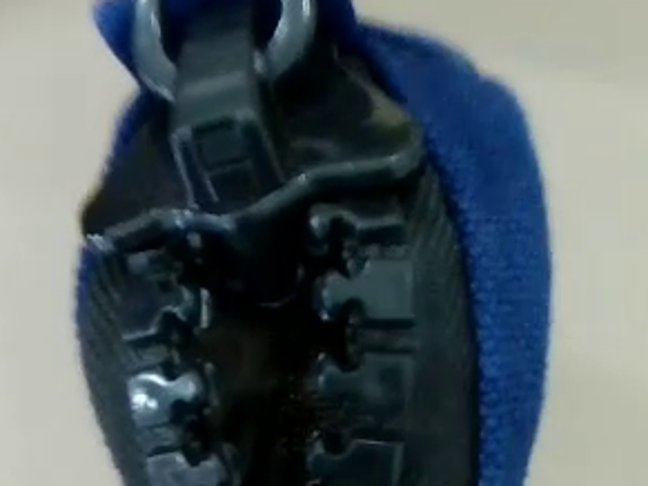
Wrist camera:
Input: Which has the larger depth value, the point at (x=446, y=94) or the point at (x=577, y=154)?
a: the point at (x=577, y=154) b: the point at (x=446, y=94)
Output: a
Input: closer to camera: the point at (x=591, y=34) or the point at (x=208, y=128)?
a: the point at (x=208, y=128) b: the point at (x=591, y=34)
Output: a
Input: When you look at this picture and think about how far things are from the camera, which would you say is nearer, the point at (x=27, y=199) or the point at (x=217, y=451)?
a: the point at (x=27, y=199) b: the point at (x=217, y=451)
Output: b
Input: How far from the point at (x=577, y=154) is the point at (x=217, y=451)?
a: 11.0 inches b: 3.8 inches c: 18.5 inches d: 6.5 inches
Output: a
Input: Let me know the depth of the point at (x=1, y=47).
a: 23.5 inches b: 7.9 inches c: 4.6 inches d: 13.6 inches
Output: d
